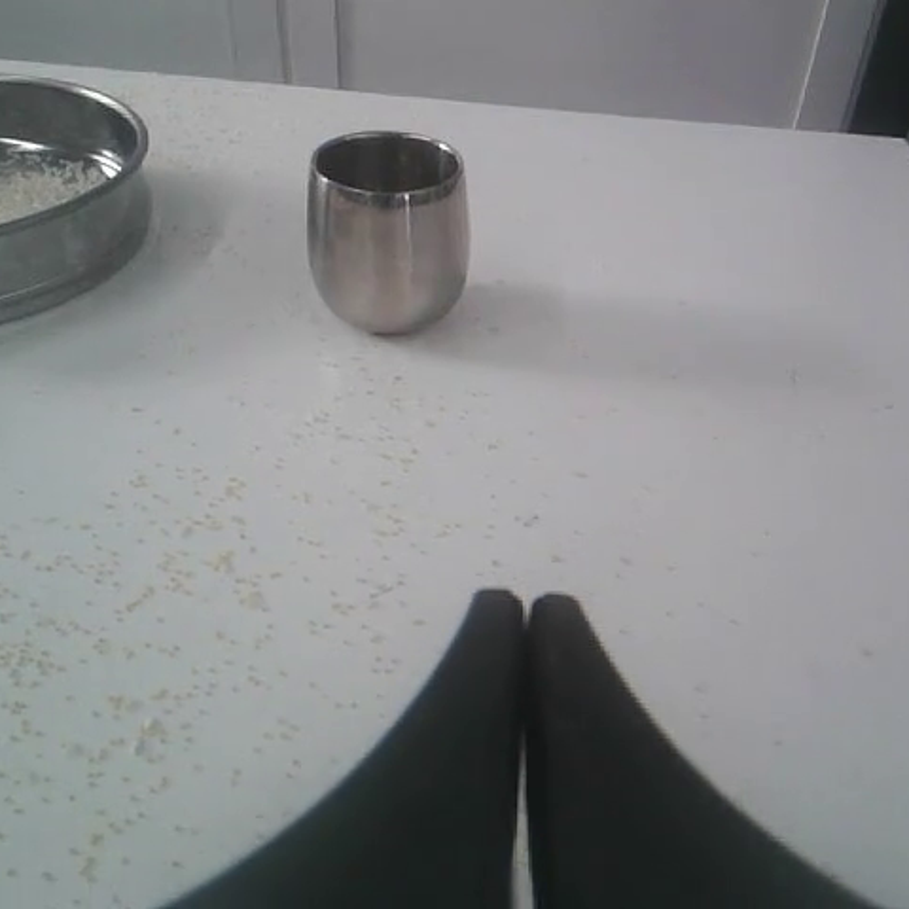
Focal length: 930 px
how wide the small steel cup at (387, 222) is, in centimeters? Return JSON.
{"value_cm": 7.2}
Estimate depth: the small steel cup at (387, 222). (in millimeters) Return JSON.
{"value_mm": 408}
